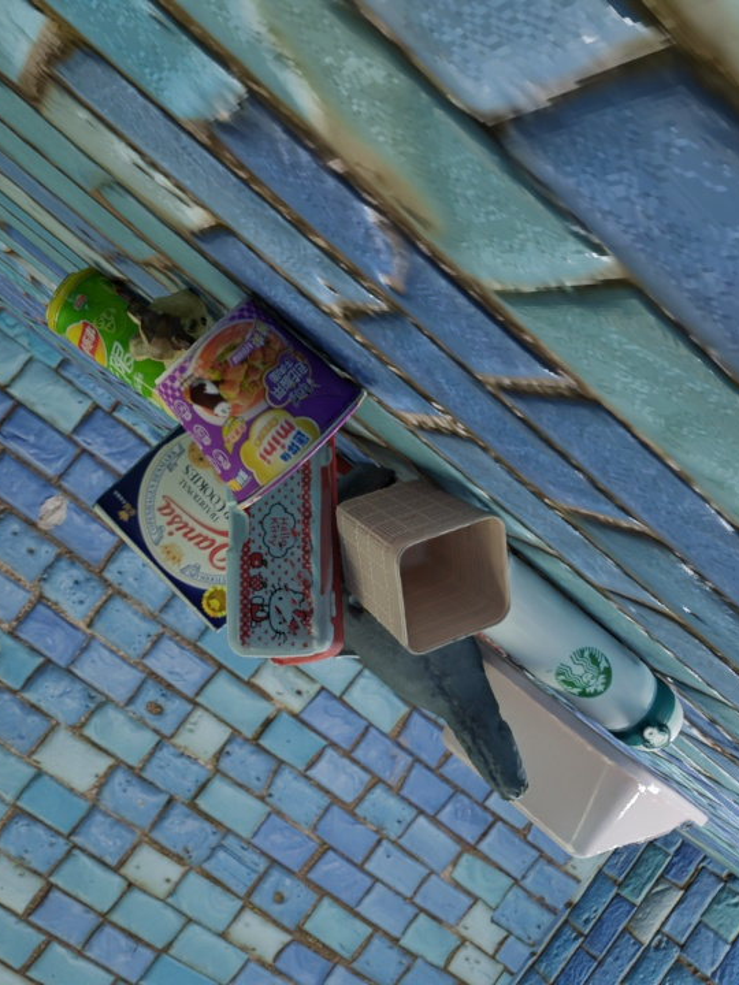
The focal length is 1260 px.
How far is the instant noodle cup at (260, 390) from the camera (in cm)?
79.8
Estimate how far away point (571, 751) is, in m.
1.030
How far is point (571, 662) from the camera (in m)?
0.976
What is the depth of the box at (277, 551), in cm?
97.3
